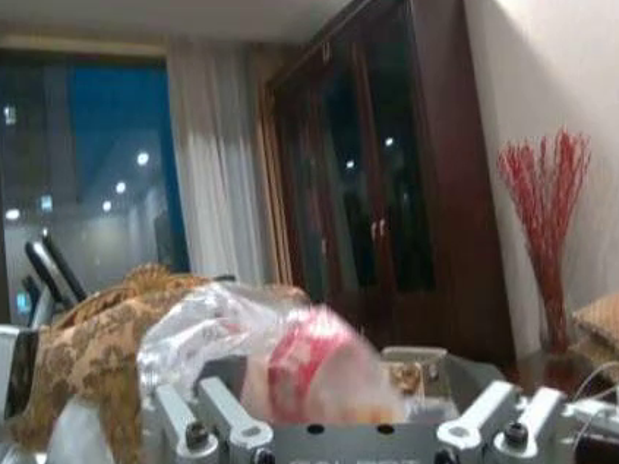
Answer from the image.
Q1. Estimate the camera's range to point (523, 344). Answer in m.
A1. About 2.454 metres

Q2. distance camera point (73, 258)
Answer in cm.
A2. About 303.6 centimetres

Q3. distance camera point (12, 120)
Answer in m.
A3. About 2.911 metres

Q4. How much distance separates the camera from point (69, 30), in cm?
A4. About 293.6 centimetres

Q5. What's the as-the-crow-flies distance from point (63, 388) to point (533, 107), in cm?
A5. About 216.4 centimetres

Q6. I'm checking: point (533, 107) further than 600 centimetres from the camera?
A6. No

